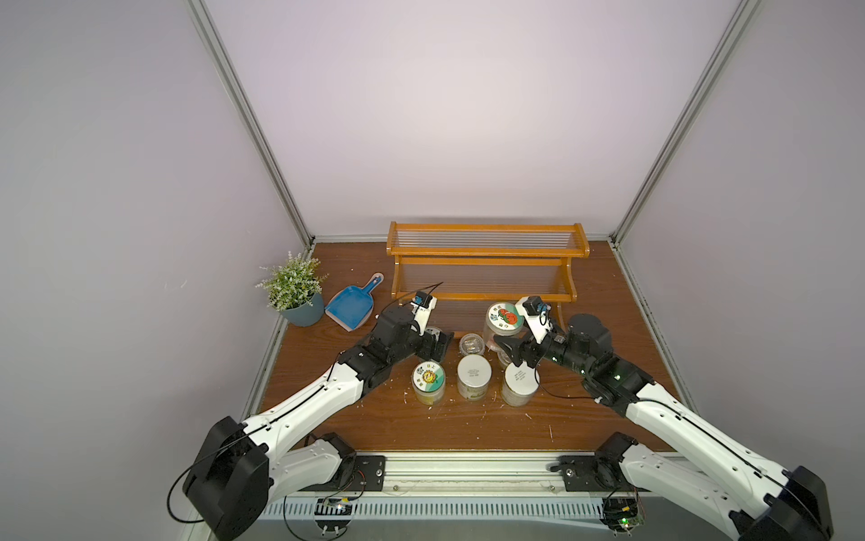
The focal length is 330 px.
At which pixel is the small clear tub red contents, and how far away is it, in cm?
(471, 343), 89.3 cm
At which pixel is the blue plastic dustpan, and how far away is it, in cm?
(351, 306), 104.8 cm
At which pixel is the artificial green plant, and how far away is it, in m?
(293, 283), 0.890 m
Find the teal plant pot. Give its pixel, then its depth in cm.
(307, 314), 91.5 cm
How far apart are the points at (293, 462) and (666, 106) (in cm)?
143.6
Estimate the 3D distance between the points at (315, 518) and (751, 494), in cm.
77.1
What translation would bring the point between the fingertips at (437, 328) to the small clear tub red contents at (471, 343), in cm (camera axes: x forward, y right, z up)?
6.8, 9.1, -5.5
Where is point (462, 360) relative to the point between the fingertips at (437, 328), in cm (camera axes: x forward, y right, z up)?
0.1, 6.4, -8.1
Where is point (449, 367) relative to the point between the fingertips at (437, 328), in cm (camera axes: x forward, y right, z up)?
0.1, 3.2, -9.9
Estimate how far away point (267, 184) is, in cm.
104.2
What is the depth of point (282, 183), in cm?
106.3
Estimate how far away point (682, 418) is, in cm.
48.4
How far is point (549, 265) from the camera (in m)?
0.956
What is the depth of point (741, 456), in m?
0.435
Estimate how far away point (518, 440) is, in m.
0.796
